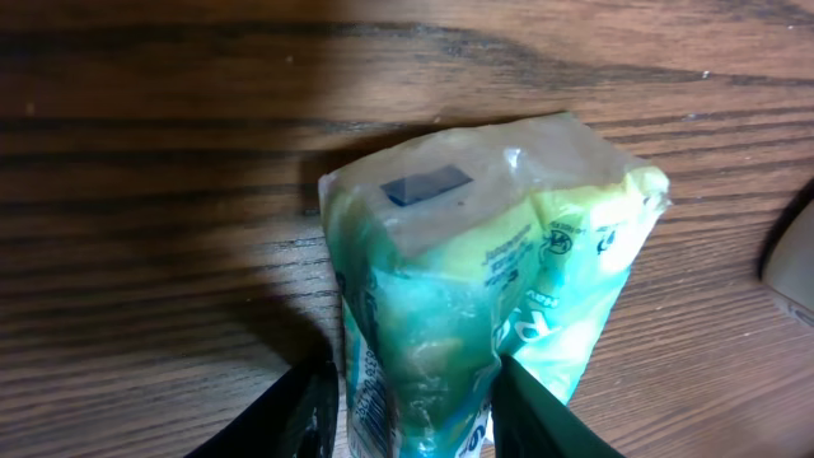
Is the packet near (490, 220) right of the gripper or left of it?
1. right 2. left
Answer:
1
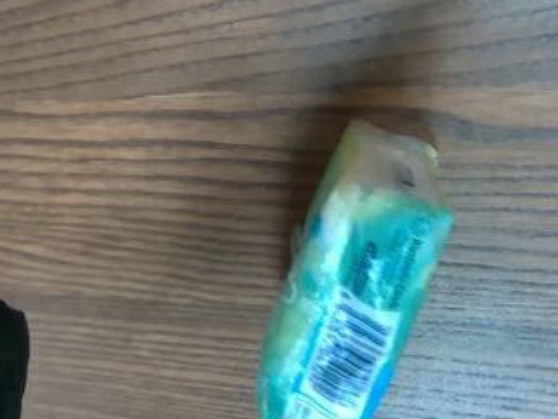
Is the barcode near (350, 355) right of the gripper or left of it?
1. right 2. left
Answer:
1
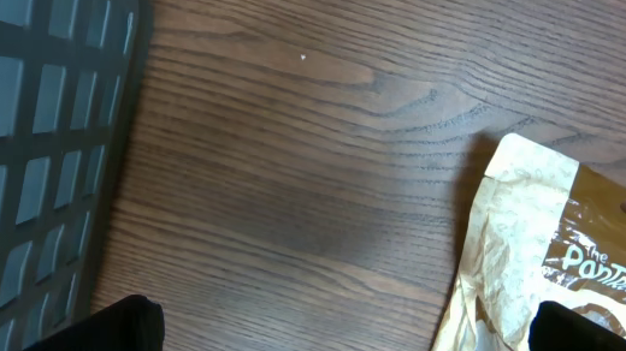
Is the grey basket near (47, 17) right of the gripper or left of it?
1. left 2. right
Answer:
1
